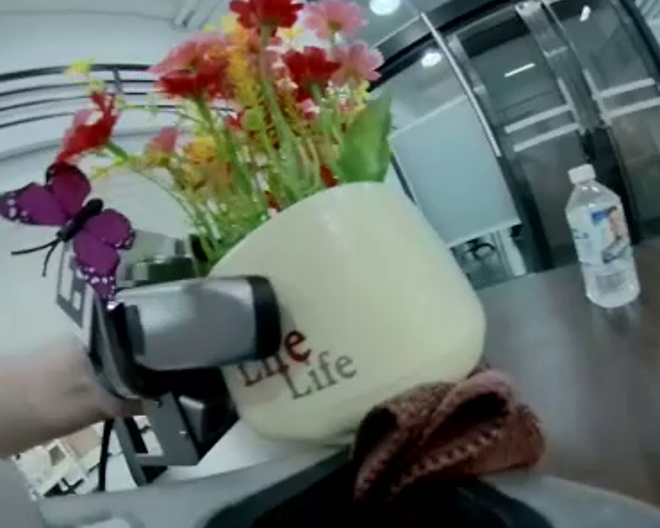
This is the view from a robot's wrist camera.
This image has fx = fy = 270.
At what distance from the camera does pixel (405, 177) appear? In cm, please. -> About 260.0 cm.
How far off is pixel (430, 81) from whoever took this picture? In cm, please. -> About 221.0 cm.
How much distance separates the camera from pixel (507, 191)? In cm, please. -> About 203.6 cm.
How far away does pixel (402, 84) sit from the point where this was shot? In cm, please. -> About 238.0 cm.
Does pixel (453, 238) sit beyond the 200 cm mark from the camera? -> Yes.
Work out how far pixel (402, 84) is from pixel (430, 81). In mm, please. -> About 282 mm.
